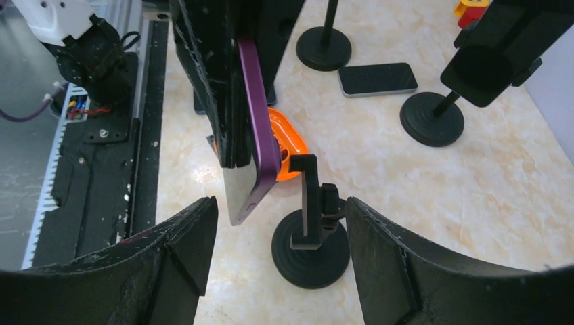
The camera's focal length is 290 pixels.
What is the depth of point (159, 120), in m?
0.51
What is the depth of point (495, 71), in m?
0.34
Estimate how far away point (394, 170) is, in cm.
48.5
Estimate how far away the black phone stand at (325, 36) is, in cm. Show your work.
Physical size ≈ 10.1 cm
Edges: (296, 45), (342, 32)
Size in pixels = √((342 − 296)² + (45 − 32)²) = 48 px
Distance = focal length × physical size / size in pixels = 290 × 10.1 / 48 = 61.0 cm
